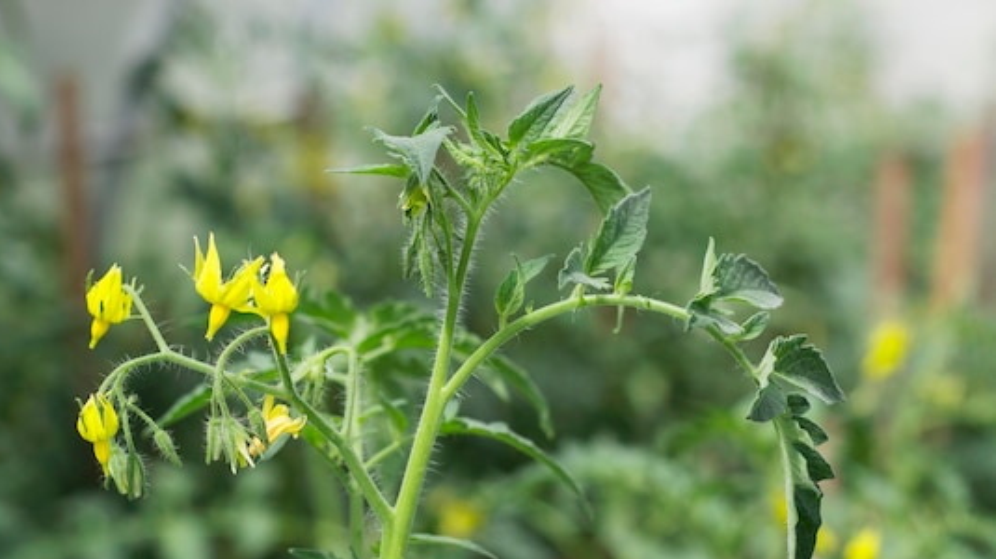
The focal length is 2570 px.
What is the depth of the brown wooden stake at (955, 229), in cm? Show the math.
Edges: (970, 130), (952, 304)
Actual span ~ 26.5 cm
Apparent span = sqrt((970 - 952)**2 + (304 - 130)**2) = 175 px
Depth = focal length * actual span / apparent span = 2570 * 26.5 / 175 = 389.2 cm
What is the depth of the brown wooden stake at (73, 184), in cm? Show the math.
Edges: (65, 71), (80, 294)
Actual span ~ 30.5 cm
Apparent span = sqrt((80 - 65)**2 + (294 - 71)**2) = 224 px
Depth = focal length * actual span / apparent span = 2570 * 30.5 / 224 = 349.9 cm
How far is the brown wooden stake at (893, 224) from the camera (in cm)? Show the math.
Edges: (893, 151), (888, 315)
Actual span ~ 24.5 cm
Apparent span = sqrt((893 - 888)**2 + (315 - 151)**2) = 164 px
Depth = focal length * actual span / apparent span = 2570 * 24.5 / 164 = 383.9 cm
